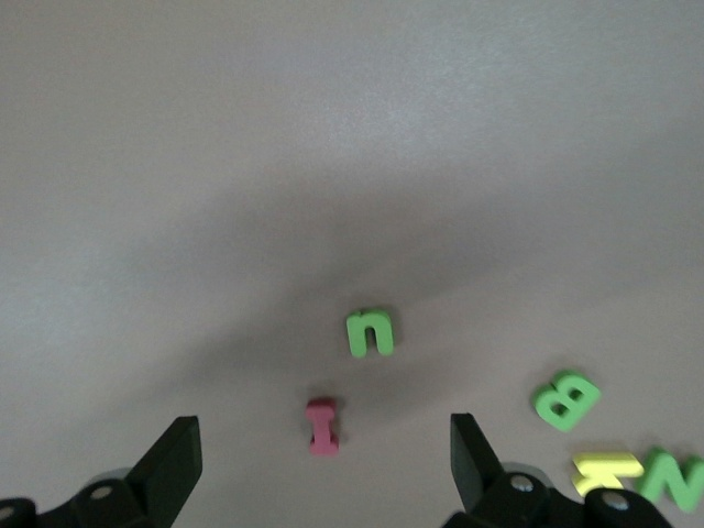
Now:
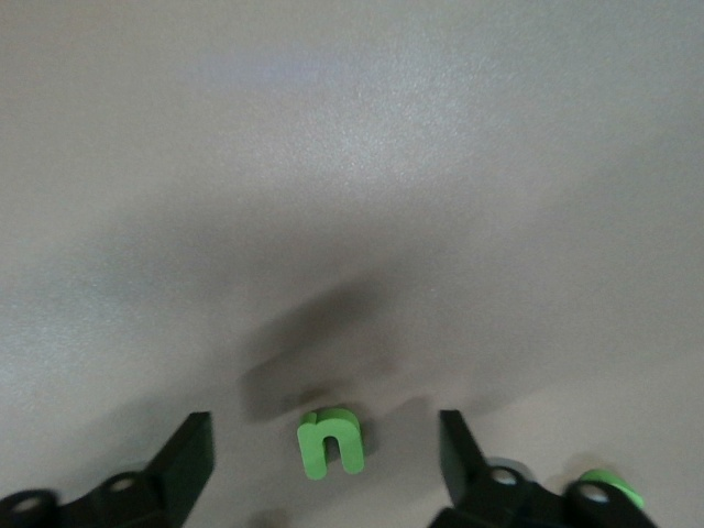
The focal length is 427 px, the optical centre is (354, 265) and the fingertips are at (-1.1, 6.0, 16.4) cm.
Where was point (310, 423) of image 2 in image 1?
[356, 315]
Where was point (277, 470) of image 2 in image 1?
[331, 350]
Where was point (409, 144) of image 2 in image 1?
[438, 116]
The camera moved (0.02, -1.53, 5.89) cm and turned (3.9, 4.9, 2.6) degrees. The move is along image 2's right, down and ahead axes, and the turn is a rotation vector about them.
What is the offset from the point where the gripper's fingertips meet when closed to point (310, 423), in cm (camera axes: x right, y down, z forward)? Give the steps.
Same point in image 1: (356, 315)
Lens distortion: small
Without the rotation = (356, 315) rotated by (-3.9, -4.9, -2.6) degrees = (322, 346)
Disparity in y = 346 - 423 = -77 px
Pixels from centre = 346 - 265 = 81 px
Depth = (focal length * move down - pixels from centre * move ahead) / disparity = (427 * (-1.53) - 81 * 5.89) / (-77) = (-653.31 - 477.09) / (-77) = -1130.4 / (-77) = 14.7 cm
Right of the camera = (x - centre x) * depth / focal length = (310 - 354) * 14.7 / 427 = -1.5 cm
Down from the camera = (y - centre y) * depth / focal length = (423 - 265) * 14.7 / 427 = 5.4 cm
From the fingertips = (right, down, depth) - fingertips = (-1.5, 5.4, 14.7) - (-1.1, 6.0, 16.4) = (-0.4, -0.6, -1.7) cm
Between the fingers? yes
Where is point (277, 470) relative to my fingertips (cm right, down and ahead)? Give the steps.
Same point in image 1: (331, 350)
Lens distortion: small
Without the rotation = (331, 350) rotated by (-3.9, -4.9, -2.6) degrees = (298, 383)
Disparity in y = 383 - 470 = -87 px
Pixels from centre = 383 - 265 = 118 px
Depth = (focal length * move down - pixels from centre * move ahead) / disparity = (427 * (-1.53) - 118 * 5.89) / (-87) = (-653.31 - 695.02) / (-87) = -1348.33 / (-87) = 15.5 cm
Right of the camera = (x - centre x) * depth / focal length = (277 - 354) * 15.5 / 427 = -2.8 cm
Down from the camera = (y - centre y) * depth / focal length = (470 - 265) * 15.5 / 427 = 7.4 cm
From the fingertips = (right, down, depth) - fingertips = (-2.8, 7.4, 15.5) - (-1.1, 6.0, 16.4) = (-1.7, 1.4, -0.9) cm
Between the fingers? maybe
